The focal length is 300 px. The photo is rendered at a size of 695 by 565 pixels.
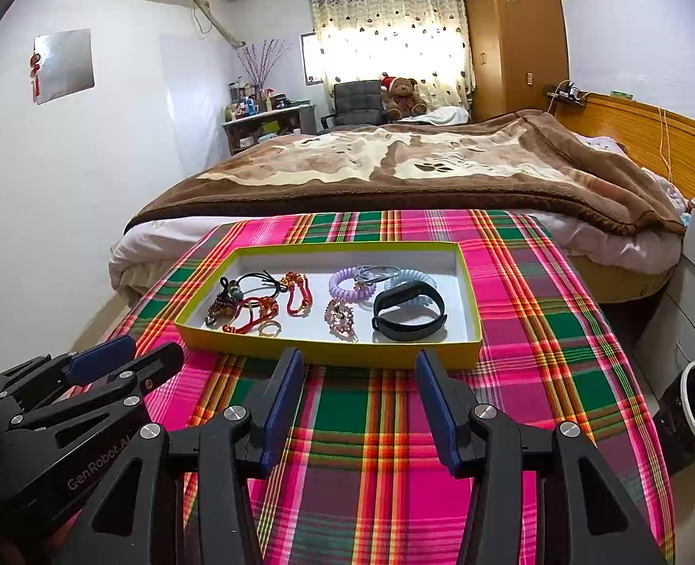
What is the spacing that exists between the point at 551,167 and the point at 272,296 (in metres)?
1.145

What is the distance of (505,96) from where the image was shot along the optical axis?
1.458 m

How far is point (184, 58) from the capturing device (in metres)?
1.474

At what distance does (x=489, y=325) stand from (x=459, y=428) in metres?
0.206

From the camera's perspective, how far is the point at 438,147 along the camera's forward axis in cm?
116.0

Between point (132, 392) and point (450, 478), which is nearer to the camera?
point (132, 392)

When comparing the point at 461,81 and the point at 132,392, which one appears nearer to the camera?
the point at 132,392

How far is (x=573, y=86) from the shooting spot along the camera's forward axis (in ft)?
3.642

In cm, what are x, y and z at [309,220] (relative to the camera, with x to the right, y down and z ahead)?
(-6.4, -10.3, 48.1)

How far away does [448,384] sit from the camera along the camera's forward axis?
8.8 centimetres

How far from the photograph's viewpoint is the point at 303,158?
107.9 cm

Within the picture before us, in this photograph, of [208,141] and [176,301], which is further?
[208,141]

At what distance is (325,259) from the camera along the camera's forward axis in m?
0.352

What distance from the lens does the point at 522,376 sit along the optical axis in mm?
198

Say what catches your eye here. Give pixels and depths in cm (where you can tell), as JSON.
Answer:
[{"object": "crystal clip", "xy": [340, 316], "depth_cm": 28.1}, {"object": "yellow-rimmed white tray", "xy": [320, 349], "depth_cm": 22.3}, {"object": "black wristband", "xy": [408, 314], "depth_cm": 27.4}, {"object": "purple coil band", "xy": [352, 282]}, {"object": "gold ring", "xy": [268, 327]}]

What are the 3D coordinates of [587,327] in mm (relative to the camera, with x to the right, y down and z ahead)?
(236, 44, 219)

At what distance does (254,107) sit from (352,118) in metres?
0.893

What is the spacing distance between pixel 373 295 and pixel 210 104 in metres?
2.473
